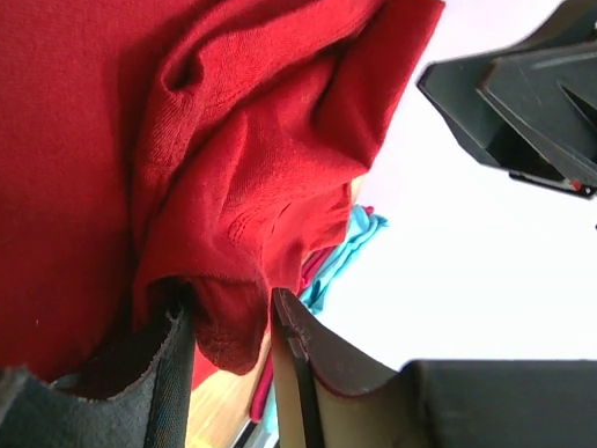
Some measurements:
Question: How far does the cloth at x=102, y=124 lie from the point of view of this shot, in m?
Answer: about 0.100 meters

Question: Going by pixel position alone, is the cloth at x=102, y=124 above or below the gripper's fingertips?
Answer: above

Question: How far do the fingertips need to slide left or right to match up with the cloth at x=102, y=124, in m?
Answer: left 0.028 meters

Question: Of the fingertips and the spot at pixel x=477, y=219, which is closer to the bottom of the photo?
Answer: the fingertips

